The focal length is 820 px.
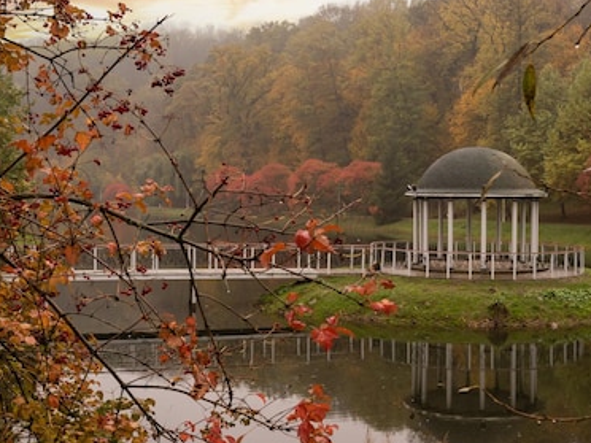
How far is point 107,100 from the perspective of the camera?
161 inches

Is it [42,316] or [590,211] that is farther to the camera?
[590,211]

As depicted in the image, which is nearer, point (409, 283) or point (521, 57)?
point (521, 57)

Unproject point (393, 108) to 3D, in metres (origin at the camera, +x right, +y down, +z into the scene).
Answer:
(5.60, -6.46, 46.86)

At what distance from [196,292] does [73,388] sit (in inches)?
66.3

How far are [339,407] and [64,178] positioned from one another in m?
11.7

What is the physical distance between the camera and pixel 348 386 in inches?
622

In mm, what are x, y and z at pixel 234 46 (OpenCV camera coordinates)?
(-4474, -12862, 60822)

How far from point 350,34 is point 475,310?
46.1 metres

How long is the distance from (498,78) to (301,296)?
2314 centimetres

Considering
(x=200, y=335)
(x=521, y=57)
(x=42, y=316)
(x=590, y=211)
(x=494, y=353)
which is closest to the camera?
(x=521, y=57)

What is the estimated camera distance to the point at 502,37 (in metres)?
47.3

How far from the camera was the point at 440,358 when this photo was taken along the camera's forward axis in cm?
1785

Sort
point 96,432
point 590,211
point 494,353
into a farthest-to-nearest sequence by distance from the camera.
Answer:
point 590,211 > point 494,353 > point 96,432

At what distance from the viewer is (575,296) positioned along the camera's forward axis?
21894mm

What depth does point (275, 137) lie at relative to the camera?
191 feet

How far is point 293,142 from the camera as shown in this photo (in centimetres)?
5737

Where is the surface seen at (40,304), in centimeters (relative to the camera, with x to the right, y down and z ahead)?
(-110, 36, 365)

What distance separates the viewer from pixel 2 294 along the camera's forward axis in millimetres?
3833

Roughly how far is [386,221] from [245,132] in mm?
18518

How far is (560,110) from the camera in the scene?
121 feet

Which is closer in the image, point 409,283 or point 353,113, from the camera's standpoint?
point 409,283

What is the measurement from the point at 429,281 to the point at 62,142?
2035 cm
